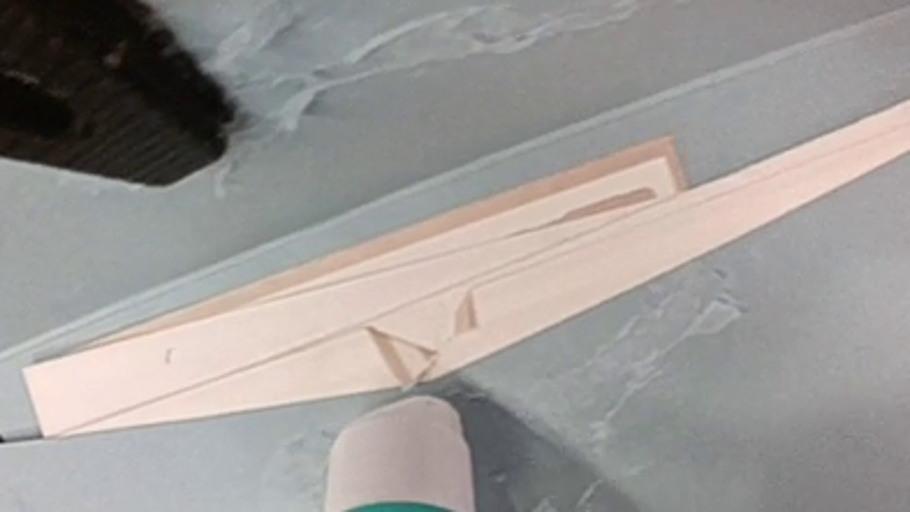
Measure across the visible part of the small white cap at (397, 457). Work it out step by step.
Physical size ~ 1.9 cm
Edges: (331, 456), (468, 460)
Size in pixels = sqrt((468 - 331)**2 + (460 - 456)**2) = 137 px
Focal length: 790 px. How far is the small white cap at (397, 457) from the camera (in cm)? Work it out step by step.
Distance = focal length * physical size / size in pixels = 790 * 1.9 / 137 = 11.0 cm
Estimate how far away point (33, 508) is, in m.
0.151
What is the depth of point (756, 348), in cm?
10.6
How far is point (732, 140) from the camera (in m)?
0.105
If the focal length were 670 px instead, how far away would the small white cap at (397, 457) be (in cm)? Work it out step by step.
Distance = focal length * physical size / size in pixels = 670 * 1.9 / 137 = 9.3 cm
